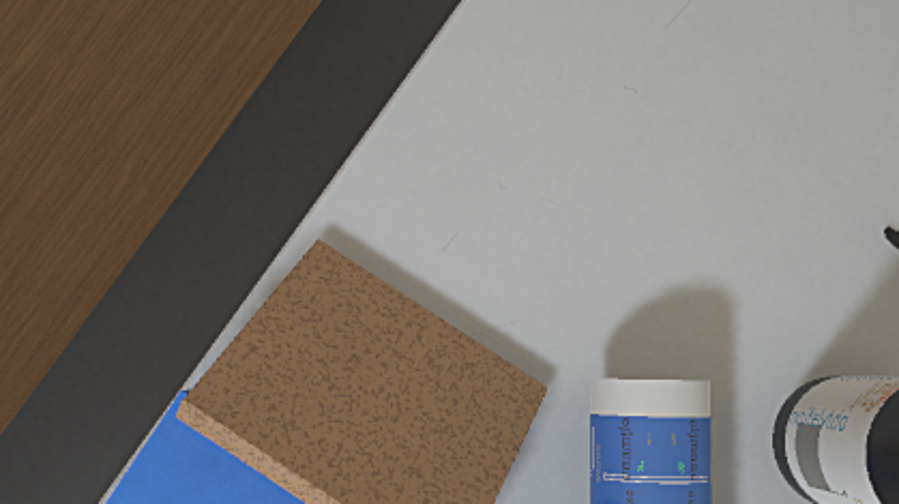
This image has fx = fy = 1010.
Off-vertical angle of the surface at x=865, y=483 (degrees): 0
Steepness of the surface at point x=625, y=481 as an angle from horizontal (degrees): 38
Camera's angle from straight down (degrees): 8
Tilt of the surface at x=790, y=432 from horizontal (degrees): 90
